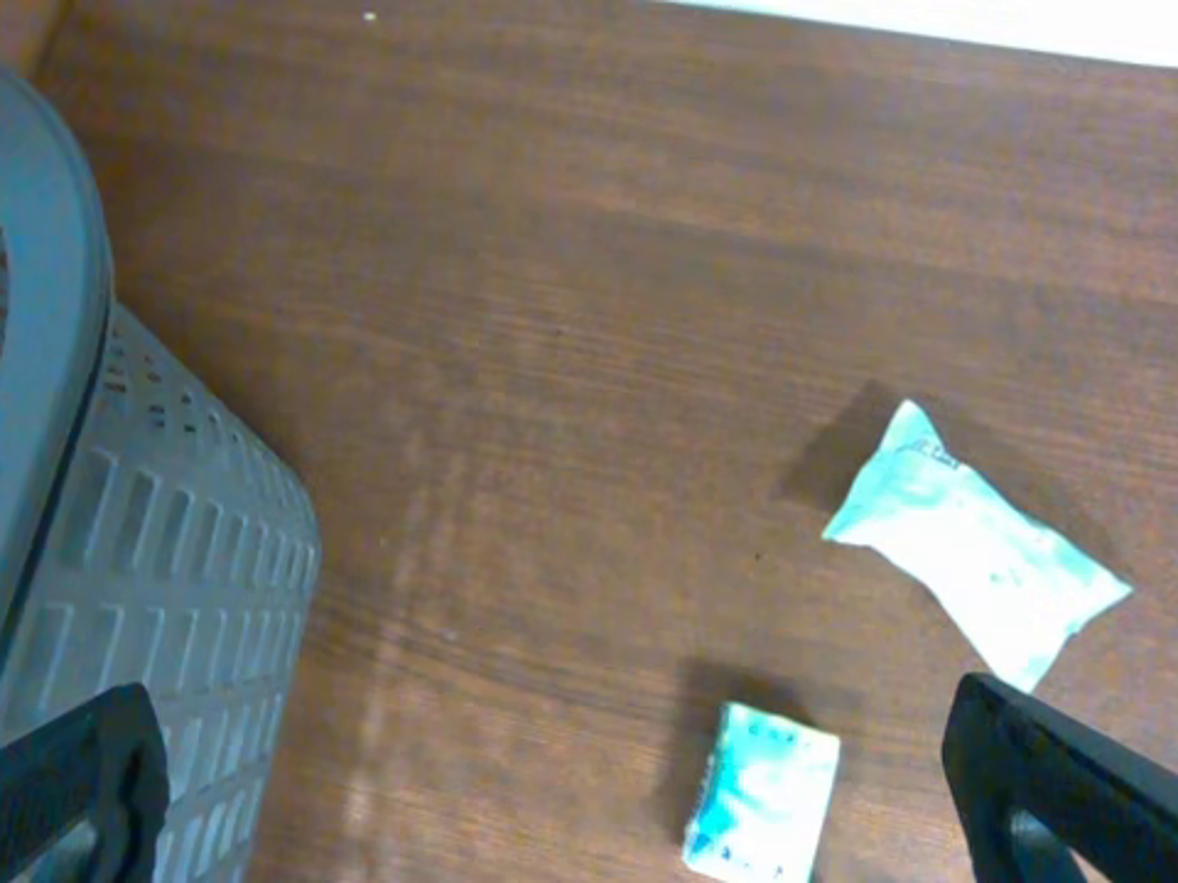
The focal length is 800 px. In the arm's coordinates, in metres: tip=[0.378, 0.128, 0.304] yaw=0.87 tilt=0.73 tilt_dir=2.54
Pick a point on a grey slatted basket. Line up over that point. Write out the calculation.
Grey slatted basket: pixel (47, 526)
Where the gripper would land: (610, 682)
Gap right in the picture ≈ -0.102 m
Gap up in the picture ≈ 0.031 m
Picture right, in the arm's axes = (cos(yaw), sin(yaw)) = (cos(0.87), sin(0.87)) = (0.645, 0.764)
Picture up, in the arm's axes = (-sin(yaw), cos(yaw)) = (-0.764, 0.645)
Move = gap right * picture right + gap up * picture up = -0.102 * (0.645, 0.764) + 0.031 * (-0.764, 0.645) = (-0.089, -0.058) m
Target = tip + move = (0.378, 0.128) + (-0.089, -0.058) = (0.289, 0.070) m
Distance to move = sqrt((-0.089)^2 + (-0.058)^2) = 0.106 m
Already lined up (within 0.02 m)? 0.106 >= 0.02, so no
